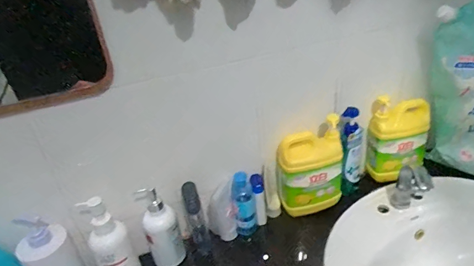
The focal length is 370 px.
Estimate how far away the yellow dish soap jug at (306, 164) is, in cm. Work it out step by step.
Edge pixels: (328, 114), (328, 208)
True span ≈ 22.3 cm
Apparent span = 208 − 114 = 94 px
Distance from the camera = focal length × true span ÷ apparent span = 370 × 22.3 ÷ 94 = 87.8 cm
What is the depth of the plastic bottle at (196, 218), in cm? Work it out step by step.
Edge pixels: (185, 182), (206, 255)
True span ≈ 16.5 cm
Apparent span = √((206 − 185)² + (255 − 182)²) = 76 px
Distance from the camera = focal length × true span ÷ apparent span = 370 × 16.5 ÷ 76 = 80.3 cm
